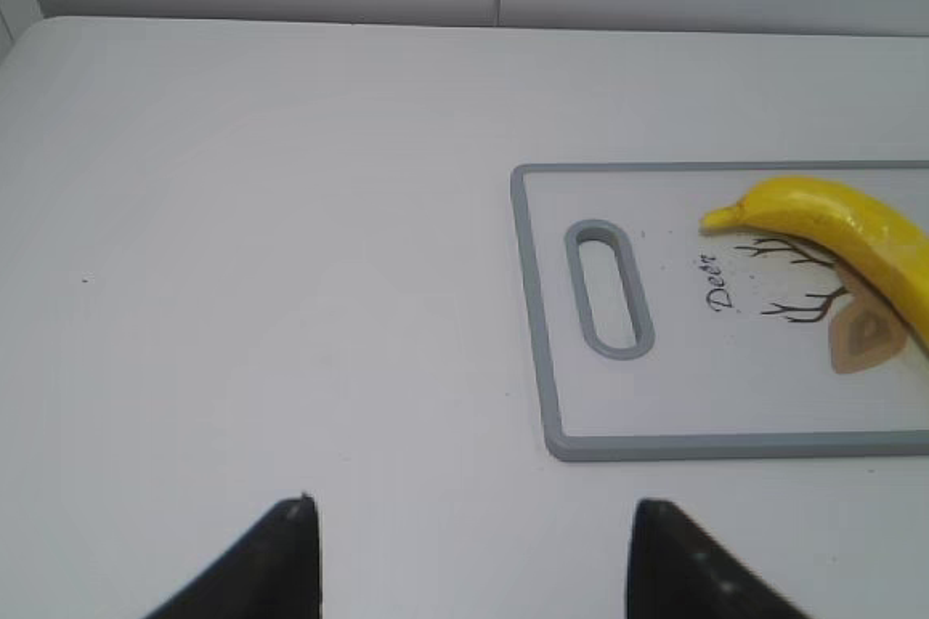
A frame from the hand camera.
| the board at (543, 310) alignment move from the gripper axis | Right: 4.4 centimetres, down: 6.2 centimetres |
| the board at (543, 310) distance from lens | 44.4 centimetres |
